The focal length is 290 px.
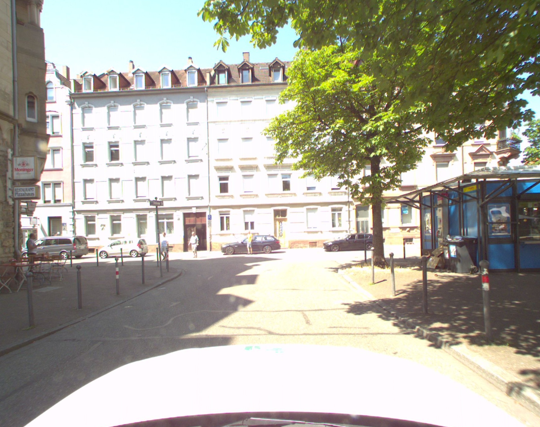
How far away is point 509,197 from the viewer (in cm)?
870

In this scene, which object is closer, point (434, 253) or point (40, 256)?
point (434, 253)

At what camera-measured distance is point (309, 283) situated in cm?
874

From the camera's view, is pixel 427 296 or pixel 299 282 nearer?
pixel 427 296

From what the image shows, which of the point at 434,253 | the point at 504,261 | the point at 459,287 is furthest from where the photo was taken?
the point at 434,253

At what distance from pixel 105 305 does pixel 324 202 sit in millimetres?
23311

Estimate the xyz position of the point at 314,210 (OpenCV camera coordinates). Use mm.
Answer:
(4196, -249, 28169)

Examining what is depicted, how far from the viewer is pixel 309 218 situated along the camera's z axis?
28125 millimetres

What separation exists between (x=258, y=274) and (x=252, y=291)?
3.11 m

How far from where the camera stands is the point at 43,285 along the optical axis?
9070 millimetres

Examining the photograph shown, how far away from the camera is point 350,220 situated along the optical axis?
91.3 feet

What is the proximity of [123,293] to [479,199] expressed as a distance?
10672 millimetres

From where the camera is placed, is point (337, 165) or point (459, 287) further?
point (337, 165)

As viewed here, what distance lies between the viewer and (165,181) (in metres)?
28.6

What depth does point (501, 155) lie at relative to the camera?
27.6m

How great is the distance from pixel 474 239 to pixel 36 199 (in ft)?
44.2

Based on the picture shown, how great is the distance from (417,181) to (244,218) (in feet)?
54.6

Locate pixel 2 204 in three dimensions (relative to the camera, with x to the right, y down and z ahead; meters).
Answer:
(-8.29, -0.27, 8.93)

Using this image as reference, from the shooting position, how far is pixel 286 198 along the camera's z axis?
28098 millimetres

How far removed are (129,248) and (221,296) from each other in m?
19.0

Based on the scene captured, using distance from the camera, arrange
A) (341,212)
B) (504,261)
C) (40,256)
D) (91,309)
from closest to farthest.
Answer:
(91,309)
(504,261)
(40,256)
(341,212)

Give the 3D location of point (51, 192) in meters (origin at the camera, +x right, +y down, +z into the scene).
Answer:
(-21.55, -2.03, 28.50)

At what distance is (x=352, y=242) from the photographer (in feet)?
75.4
